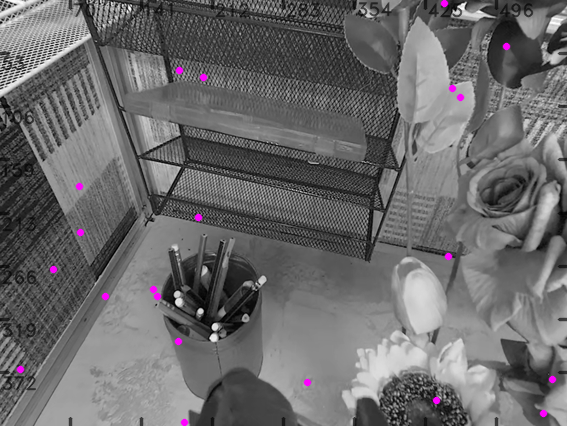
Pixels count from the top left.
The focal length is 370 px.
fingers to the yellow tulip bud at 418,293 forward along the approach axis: 116 millimetres
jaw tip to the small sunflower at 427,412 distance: 152 millimetres
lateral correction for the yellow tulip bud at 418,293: Right
